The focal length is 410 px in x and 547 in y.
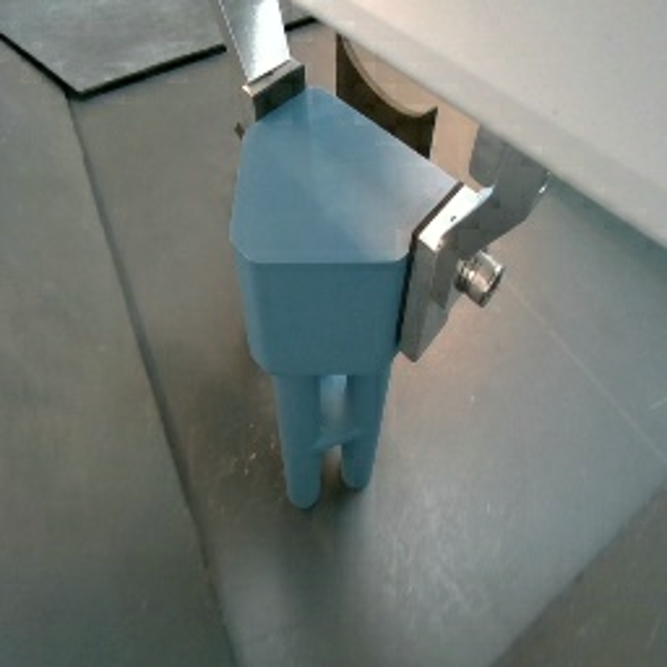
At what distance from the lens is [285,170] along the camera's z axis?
0.423 feet

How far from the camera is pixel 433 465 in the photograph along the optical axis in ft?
0.779

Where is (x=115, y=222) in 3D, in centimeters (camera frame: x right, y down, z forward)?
(-17.5, -6.9, 33.6)

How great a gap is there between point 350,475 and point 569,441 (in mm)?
136

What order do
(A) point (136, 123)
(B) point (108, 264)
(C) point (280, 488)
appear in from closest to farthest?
(C) point (280, 488) → (B) point (108, 264) → (A) point (136, 123)

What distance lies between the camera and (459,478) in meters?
0.233

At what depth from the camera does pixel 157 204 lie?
346mm

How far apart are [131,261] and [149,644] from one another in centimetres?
21.9

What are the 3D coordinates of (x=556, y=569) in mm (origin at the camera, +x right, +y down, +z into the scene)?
(120, 93, 210)

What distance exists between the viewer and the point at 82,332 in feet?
0.782

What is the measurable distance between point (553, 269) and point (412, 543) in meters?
0.199

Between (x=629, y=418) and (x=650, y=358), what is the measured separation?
0.045 meters

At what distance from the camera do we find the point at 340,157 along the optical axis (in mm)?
133

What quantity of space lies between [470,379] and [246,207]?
0.630 ft

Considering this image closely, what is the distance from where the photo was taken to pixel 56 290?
0.245 m

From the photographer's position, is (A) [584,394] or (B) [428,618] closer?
(B) [428,618]

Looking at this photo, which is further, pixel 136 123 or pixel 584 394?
pixel 136 123

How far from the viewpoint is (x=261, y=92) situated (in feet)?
0.452

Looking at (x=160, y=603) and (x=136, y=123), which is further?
(x=136, y=123)

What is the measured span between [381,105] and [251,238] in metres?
0.241

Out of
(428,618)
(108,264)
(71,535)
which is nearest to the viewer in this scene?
(71,535)

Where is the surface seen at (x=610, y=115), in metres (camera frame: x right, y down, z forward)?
(0.042, -0.024, 0.059)

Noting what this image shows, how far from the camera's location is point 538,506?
8.87 inches
